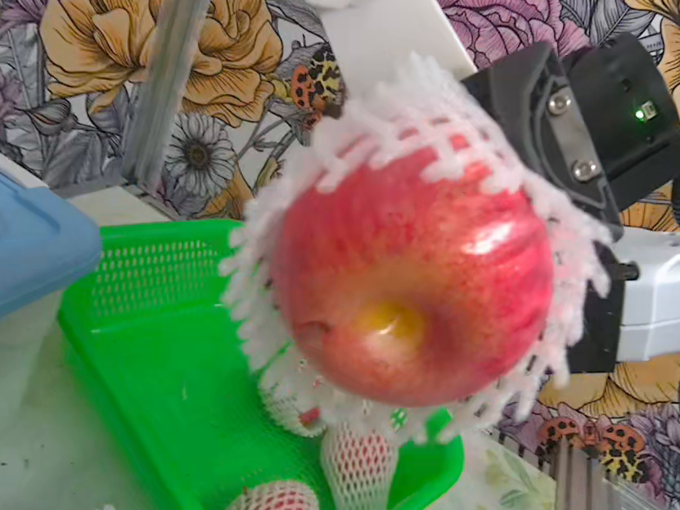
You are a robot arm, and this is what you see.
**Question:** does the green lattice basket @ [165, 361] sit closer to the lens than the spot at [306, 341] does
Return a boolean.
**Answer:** false

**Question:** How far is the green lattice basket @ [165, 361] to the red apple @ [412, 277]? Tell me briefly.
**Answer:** My estimate is 0.535 m.

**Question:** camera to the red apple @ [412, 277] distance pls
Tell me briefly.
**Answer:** 0.101 m.

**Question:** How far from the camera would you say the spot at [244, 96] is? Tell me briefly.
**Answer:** Maybe 0.808 m.

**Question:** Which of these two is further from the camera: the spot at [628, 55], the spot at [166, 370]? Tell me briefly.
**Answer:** The spot at [166, 370] is the farther one.

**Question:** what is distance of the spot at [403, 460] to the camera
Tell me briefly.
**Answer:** It's about 0.539 m away.

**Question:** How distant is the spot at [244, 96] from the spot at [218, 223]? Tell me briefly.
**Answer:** I get 0.233 m.

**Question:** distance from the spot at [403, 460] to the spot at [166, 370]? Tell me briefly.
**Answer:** Just about 0.249 m.

